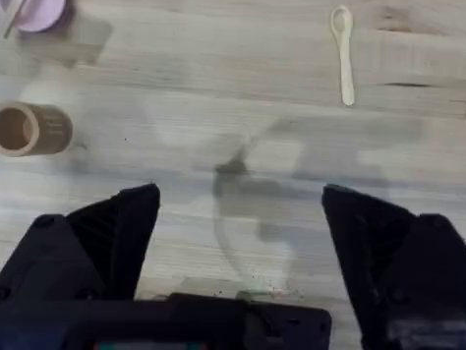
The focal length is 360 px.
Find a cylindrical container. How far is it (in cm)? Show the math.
Position in the image: (30, 128)
Opposite edges: (29, 104), (29, 154)
Span in pixels = 154 - 104 = 50 px
Real span ~ 5.3 cm
Distance from the camera = focal length * real span / span in pixels = 360 * 5.3 / 50 = 38.2 cm
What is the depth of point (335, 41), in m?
0.411
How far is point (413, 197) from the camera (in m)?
0.424
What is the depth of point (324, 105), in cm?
41.8
